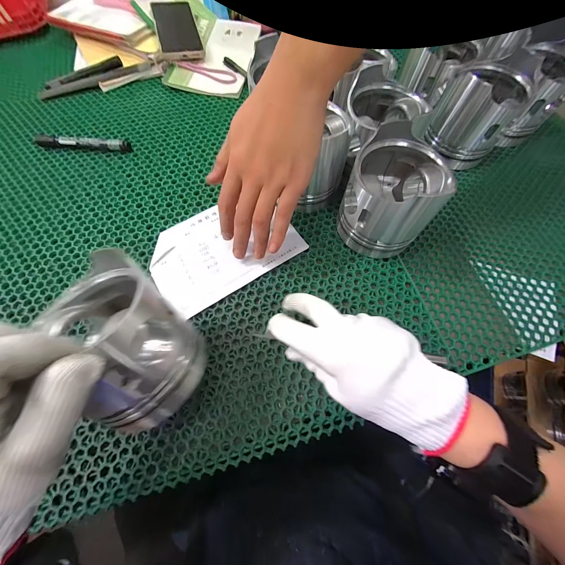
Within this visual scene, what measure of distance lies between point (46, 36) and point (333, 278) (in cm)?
78.1

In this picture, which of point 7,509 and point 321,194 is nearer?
point 7,509

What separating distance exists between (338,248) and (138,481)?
32.5 cm

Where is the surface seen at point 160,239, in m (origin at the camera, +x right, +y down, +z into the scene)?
(-0.164, -0.058, 0.333)

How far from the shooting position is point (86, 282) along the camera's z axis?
21.4cm

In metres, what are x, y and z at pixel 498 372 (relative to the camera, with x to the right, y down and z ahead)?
(0.640, 0.268, 0.737)

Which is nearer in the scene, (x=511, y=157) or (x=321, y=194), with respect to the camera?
(x=321, y=194)

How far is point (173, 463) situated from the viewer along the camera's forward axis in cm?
23.7

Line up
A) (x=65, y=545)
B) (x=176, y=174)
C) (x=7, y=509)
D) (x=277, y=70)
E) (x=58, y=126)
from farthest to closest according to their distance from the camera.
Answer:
(x=58, y=126) → (x=176, y=174) → (x=277, y=70) → (x=65, y=545) → (x=7, y=509)

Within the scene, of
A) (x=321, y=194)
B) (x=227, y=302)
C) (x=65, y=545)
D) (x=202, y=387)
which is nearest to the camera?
(x=65, y=545)

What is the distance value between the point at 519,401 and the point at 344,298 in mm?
722

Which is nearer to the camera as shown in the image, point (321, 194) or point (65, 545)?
point (65, 545)

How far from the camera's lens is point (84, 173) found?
1.251ft

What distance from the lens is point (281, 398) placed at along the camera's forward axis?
0.848 feet

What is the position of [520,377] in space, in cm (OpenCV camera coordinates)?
(64.5, 25.8, 67.4)

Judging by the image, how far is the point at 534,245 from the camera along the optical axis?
0.33 meters

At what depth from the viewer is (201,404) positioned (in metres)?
0.26

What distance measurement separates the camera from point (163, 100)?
0.45m

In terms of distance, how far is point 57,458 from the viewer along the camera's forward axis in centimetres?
13.8

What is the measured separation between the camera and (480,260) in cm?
32.2

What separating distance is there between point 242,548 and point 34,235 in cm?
47.2

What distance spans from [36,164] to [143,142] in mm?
162

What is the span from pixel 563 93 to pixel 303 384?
519 millimetres
